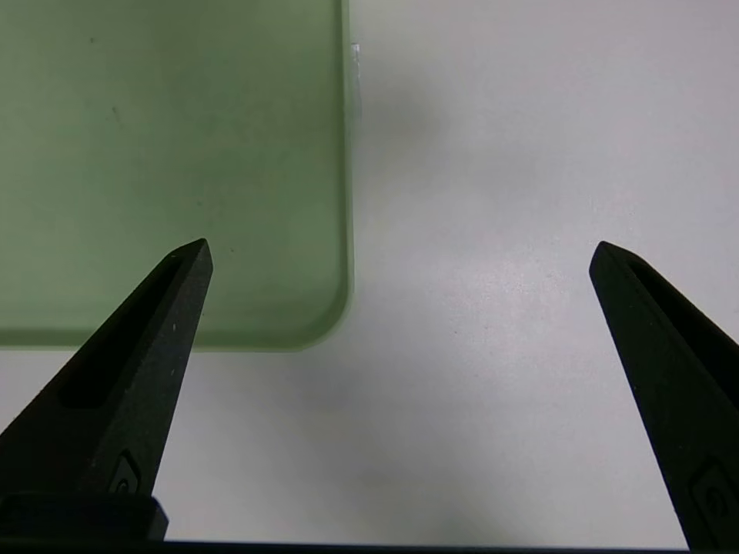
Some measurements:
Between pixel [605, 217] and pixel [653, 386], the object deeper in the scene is pixel [605, 217].
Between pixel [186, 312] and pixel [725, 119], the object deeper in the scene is pixel [725, 119].
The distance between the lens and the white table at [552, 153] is 240 millimetres.
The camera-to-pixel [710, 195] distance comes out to 243 millimetres.
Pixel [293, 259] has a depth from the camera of 249 millimetres.
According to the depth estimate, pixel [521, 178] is 242 millimetres from the camera.
